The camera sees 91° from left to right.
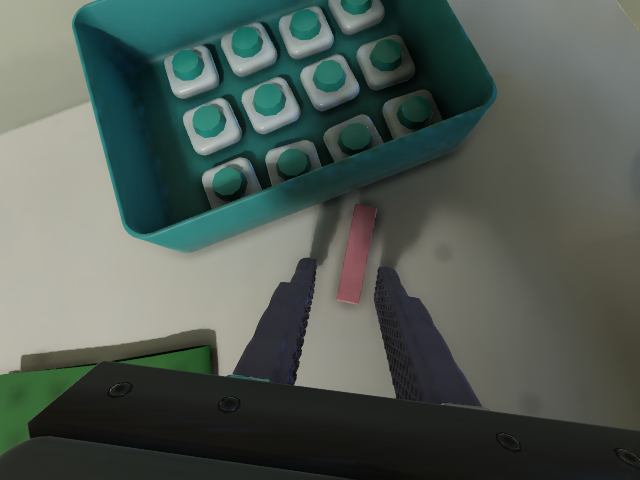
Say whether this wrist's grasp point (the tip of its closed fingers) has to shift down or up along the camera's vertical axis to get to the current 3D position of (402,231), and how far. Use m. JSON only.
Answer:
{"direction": "up", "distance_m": 0.032}

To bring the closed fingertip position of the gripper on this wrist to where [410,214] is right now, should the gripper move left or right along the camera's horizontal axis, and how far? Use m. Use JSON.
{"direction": "right", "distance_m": 0.052}

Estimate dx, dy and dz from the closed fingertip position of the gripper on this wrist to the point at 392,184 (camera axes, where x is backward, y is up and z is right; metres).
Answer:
(-0.036, 0.069, 0.040)

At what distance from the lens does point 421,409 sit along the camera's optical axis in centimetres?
7.0

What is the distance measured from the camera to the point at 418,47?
25.1 centimetres

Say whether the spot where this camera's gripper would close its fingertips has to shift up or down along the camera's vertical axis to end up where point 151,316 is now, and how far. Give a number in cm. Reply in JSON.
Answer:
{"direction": "down", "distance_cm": 3.1}

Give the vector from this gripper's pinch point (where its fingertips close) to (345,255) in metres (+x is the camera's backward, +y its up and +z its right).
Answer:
(-0.015, 0.015, 0.001)

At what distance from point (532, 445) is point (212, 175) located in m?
0.23

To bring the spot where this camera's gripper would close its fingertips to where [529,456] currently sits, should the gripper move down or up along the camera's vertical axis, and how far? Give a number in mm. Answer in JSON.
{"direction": "down", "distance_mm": 17}

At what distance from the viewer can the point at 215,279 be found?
9.24 inches

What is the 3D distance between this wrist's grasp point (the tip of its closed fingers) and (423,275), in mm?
62

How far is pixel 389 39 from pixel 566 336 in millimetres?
252

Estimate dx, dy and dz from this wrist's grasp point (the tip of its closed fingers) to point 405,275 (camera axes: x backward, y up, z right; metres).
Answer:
(-0.022, 0.000, 0.046)

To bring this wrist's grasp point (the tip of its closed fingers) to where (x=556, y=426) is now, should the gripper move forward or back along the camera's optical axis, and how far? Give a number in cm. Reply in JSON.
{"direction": "back", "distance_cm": 13.6}

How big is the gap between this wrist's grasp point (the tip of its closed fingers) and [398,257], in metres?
0.05

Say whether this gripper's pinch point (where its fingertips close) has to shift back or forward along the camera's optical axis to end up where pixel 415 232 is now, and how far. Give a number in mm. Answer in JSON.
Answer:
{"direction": "forward", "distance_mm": 28}

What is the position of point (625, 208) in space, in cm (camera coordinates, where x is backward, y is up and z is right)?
(-23.0, 2.3, 22.5)

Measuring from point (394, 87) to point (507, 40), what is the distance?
0.348 ft

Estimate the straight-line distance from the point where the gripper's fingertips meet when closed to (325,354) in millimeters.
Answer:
58

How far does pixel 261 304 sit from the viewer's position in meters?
0.23
